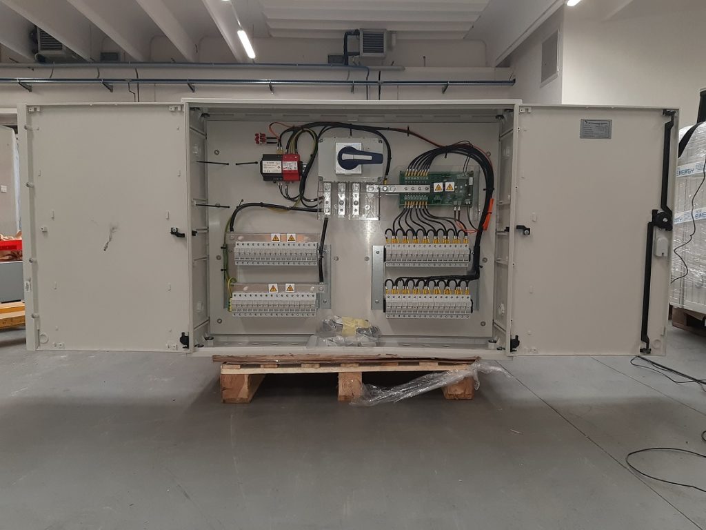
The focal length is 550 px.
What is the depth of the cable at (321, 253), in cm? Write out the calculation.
Endpoints: (324, 217), (319, 282)
True span ≈ 22.5 cm
Apparent span = √((324 − 319)² + (282 − 217)²) = 65 px
Depth = focal length × true span ÷ apparent span = 550 × 22.5 ÷ 65 = 190.4 cm
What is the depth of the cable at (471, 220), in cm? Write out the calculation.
Endpoints: (472, 206), (472, 232)
True span ≈ 8.9 cm
Apparent span = 232 − 206 = 26 px
Depth = focal length × true span ÷ apparent span = 550 × 8.9 ÷ 26 = 188.3 cm
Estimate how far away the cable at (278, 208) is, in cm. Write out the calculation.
Endpoints: (228, 229), (317, 208)
True span ≈ 31.7 cm
Apparent span = √((317 − 228)² + (229 − 208)²) = 91 px
Depth = focal length × true span ÷ apparent span = 550 × 31.7 ÷ 91 = 191.6 cm
